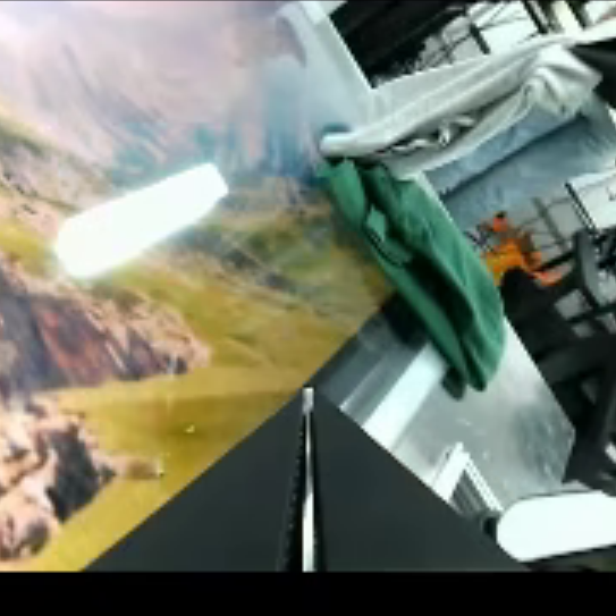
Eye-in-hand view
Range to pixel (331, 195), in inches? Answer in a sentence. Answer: Pixel (331, 195) lies at roughly 36.9 inches from the camera.
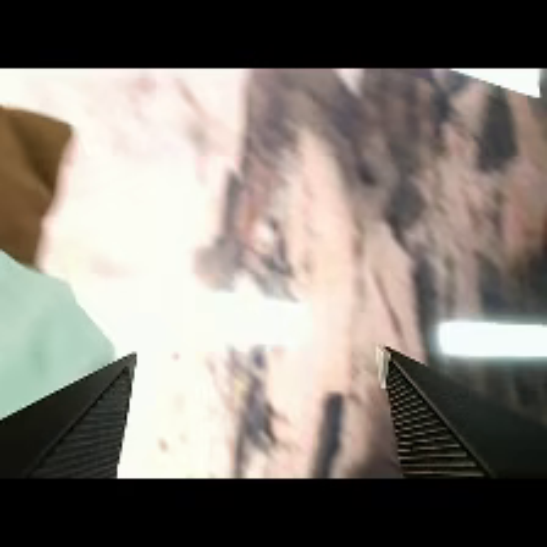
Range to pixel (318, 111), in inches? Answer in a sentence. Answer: Pixel (318, 111) lies at roughly 23.7 inches from the camera.
